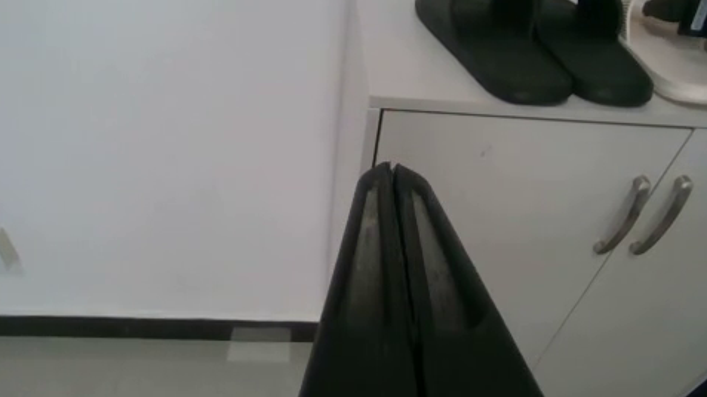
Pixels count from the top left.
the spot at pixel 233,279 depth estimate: 97 cm.
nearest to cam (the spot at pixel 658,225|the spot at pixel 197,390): The spot at pixel 658,225.
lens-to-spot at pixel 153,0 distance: 62 cm.
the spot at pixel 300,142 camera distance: 77 cm.
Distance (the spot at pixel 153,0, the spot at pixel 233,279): 55 cm.
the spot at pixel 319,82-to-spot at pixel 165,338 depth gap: 38 cm.
